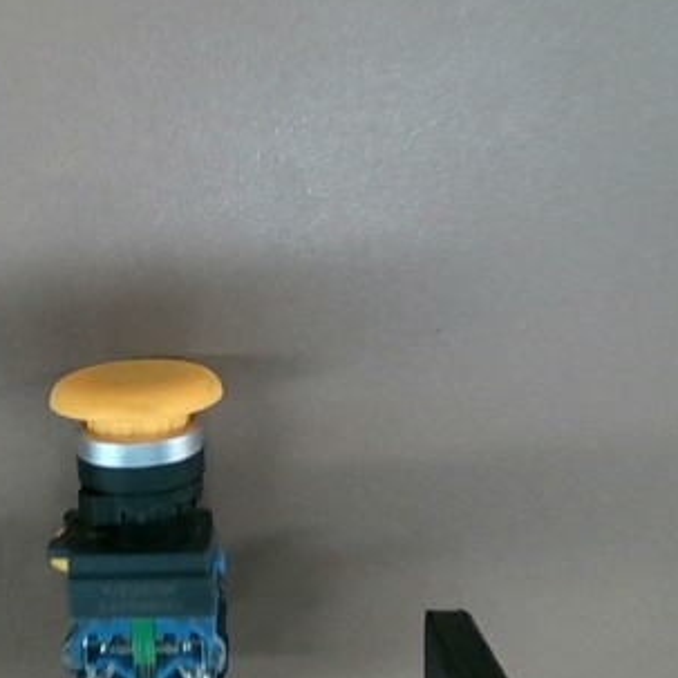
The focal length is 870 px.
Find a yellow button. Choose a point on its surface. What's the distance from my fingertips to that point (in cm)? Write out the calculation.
Where the fingertips would meet: at (169, 629), depth ≈ 16.4 cm
Yellow button: at (128, 399), depth ≈ 19.3 cm
Ahead = object depth - fingertip depth = 19.3 - 16.4 = 2.9 cm
Right of the fingertips ≈ -1.1 cm
Down from the fingertips ≈ -4.1 cm
Straight-line distance = √(ahead² + right² + down²) = √(2.9² + (-1.1)² + (-4.1)²) = 5.1 cm
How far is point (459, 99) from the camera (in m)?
0.208
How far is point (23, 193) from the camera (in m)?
0.211
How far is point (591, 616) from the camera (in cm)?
22.1
